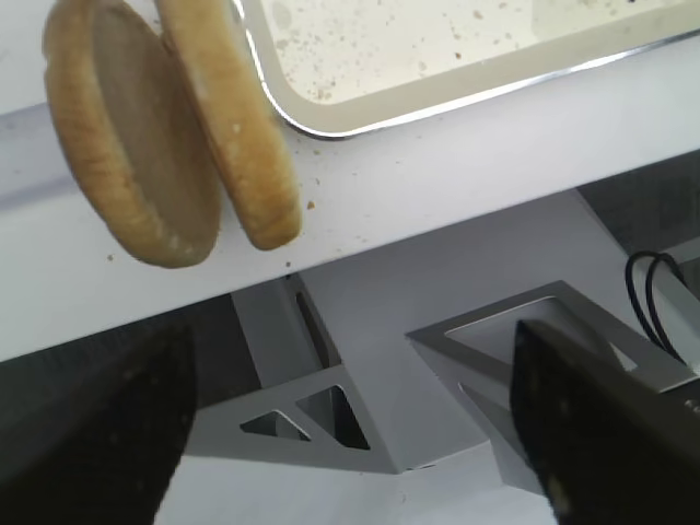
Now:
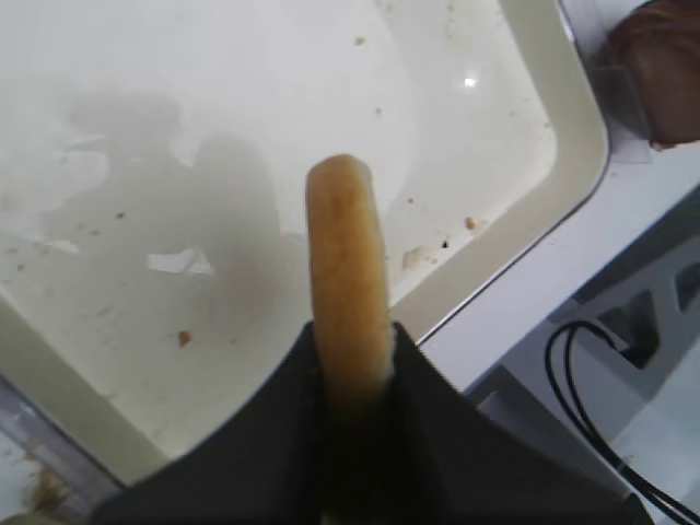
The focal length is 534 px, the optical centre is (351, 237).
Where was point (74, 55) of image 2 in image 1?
out of view
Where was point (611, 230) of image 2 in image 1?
out of view
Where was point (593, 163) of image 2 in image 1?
out of view
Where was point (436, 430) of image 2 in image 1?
on the gripper
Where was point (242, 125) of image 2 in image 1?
out of view
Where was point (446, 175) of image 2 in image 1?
out of view
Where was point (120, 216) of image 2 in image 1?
out of view
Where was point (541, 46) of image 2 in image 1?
out of view
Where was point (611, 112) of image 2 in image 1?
out of view
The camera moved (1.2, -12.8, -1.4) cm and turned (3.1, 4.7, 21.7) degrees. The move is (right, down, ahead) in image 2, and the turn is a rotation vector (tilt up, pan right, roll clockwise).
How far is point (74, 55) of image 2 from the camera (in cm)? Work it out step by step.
Match in image 1: out of view, so can't triangulate
Depth ≈ 18.9 cm
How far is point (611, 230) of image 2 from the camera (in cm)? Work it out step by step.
Match in image 1: out of view, so can't triangulate
Depth ≈ 29.7 cm
